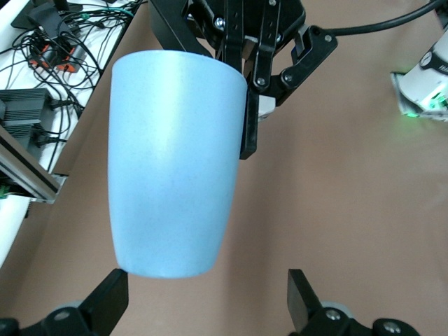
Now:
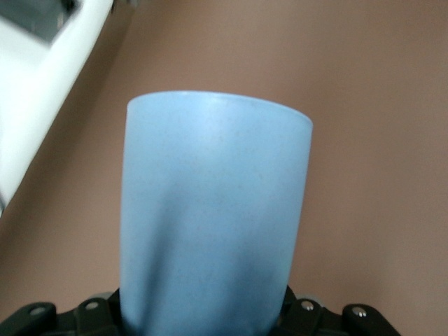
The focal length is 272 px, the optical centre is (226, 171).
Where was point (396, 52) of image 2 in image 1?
[307, 194]
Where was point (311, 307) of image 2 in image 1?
on the gripper
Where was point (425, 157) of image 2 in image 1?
[366, 294]
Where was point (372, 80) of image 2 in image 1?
[292, 226]
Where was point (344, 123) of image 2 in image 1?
[278, 279]
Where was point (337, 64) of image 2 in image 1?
[257, 219]
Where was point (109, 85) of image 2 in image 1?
[24, 302]
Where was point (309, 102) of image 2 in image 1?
[238, 265]
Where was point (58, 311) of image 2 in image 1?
on the gripper
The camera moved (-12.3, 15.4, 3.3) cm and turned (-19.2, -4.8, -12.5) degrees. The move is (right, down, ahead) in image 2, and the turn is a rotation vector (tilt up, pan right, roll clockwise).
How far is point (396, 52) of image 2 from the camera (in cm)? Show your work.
Same point in image 1: (307, 194)
Lens distortion: small
Corrected for the turn = (307, 194) rotated by (19.2, 4.8, 12.5) degrees = (337, 122)
Shift in y = 122 - 52 = 70 px
Pixels from centre = 122 - 171 = -49 px
Depth = (focal length · move down - pixels from centre · move ahead) / shift = (272 · 15.4 - (-49) · 3.3) / 70 = (4188.8 - (-161.7)) / 70 = 4350.5 / 70 = 62.1 cm
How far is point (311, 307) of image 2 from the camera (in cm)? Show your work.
Same point in image 1: it moves with the camera, so can't triangulate
Depth ≈ 11.0 cm
